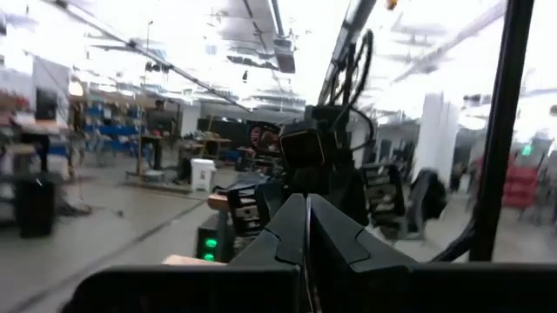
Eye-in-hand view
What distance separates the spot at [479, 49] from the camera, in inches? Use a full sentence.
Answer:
The distance between the lens and the spot at [479, 49] is 170.7 in.
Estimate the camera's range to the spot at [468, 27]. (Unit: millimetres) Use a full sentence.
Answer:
The spot at [468, 27] appears at a camera distance of 3992 mm.
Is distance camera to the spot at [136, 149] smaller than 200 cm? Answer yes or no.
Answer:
no
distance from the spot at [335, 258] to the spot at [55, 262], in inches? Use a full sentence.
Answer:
Taking depth into account, the spot at [335, 258] and the spot at [55, 262] are 122.0 in apart.
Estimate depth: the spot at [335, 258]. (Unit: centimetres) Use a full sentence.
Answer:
Measured from the camera, the spot at [335, 258] is 6.8 cm away.
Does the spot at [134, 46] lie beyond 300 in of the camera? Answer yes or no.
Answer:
no
